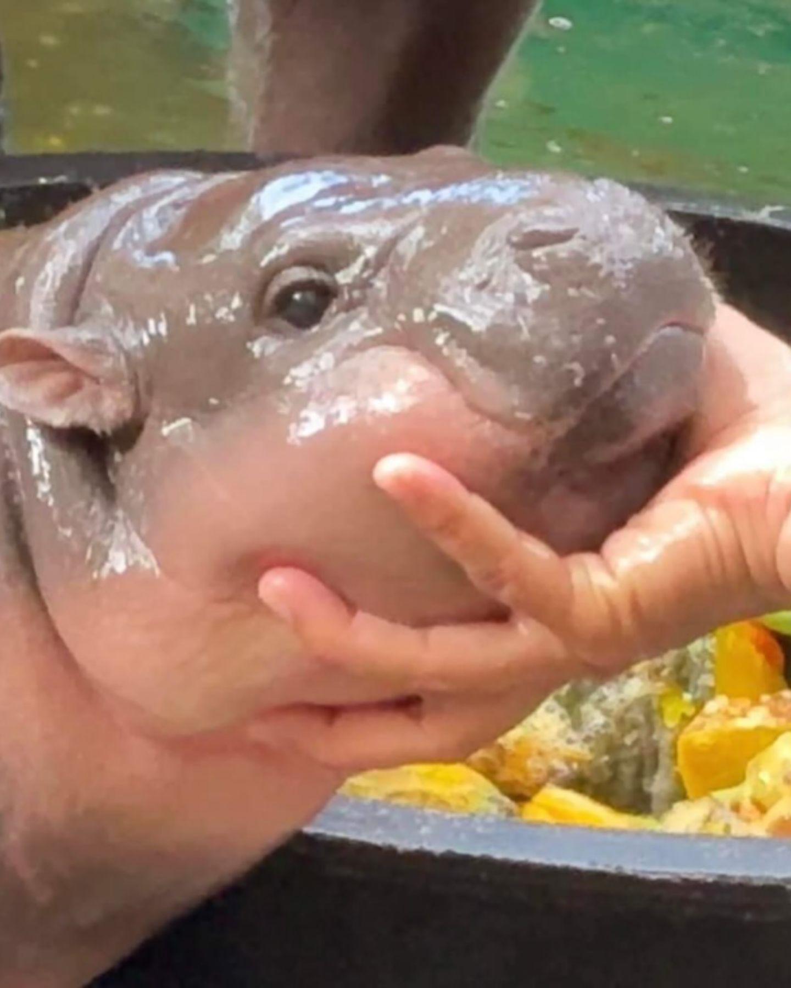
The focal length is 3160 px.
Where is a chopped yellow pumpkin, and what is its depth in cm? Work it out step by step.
Location: (432, 789)
Opposite edges: (349, 780), (515, 806)
Size in pixels = √((515 − 349)² + (806 − 780)²) = 168 px
Actual size ≈ 5.5 cm
Depth = focal length × actual size / size in pixels = 3160 × 5.5 / 168 = 103.5 cm
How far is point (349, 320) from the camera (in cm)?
74.7
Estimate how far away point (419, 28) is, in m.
1.306
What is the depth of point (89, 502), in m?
0.807
